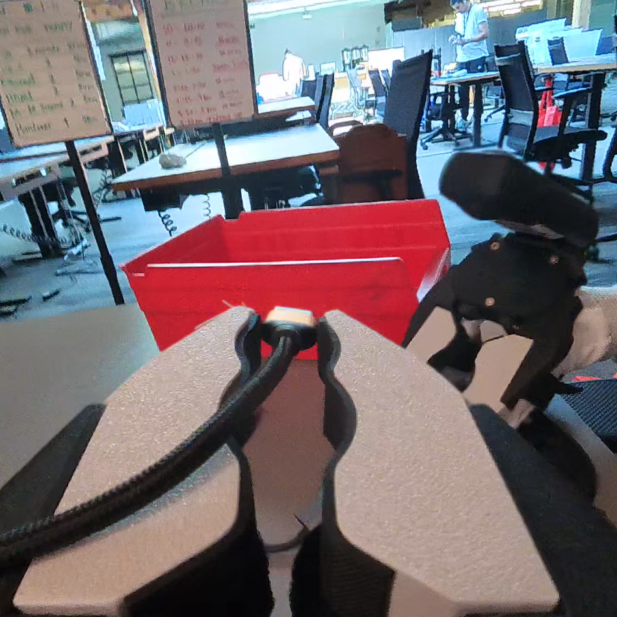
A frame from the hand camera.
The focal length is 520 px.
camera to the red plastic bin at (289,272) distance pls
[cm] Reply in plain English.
The image puts the red plastic bin at (289,272) at a depth of 45.2 centimetres.
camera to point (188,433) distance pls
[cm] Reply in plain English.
The image puts point (188,433) at a depth of 8.6 centimetres.
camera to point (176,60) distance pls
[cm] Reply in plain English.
The image puts point (176,60) at a depth of 137.6 centimetres.
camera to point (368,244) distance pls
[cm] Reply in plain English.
The image puts point (368,244) at a depth of 63.7 centimetres.
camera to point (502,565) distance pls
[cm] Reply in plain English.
The image puts point (502,565) at a depth of 6.5 centimetres.
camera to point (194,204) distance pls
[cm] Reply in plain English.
The image puts point (194,204) at a depth of 433.6 centimetres.
